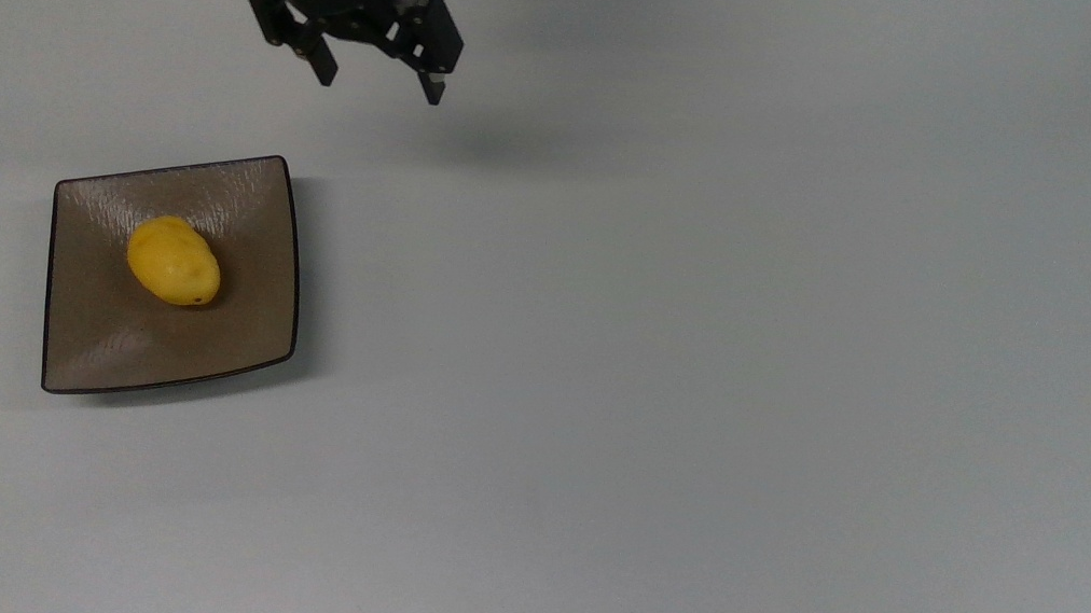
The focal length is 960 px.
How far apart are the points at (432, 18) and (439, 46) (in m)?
0.02
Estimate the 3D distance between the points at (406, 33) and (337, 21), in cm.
4.9
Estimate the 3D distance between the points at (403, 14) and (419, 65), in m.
0.04
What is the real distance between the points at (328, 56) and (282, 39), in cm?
4.1
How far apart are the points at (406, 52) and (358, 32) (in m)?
0.04
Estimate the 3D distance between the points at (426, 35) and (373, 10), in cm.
3.9
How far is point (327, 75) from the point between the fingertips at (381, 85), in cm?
4.4
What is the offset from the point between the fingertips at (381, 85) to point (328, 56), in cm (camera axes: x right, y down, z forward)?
-4.1, -2.2, -0.3
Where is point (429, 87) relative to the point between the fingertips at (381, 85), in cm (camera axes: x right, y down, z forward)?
4.3, 0.8, -3.0
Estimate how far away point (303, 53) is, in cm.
72.9
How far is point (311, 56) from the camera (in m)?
0.73
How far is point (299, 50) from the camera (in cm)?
72.6
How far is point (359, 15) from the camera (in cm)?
67.2
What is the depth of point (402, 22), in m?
0.70
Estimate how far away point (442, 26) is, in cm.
67.8
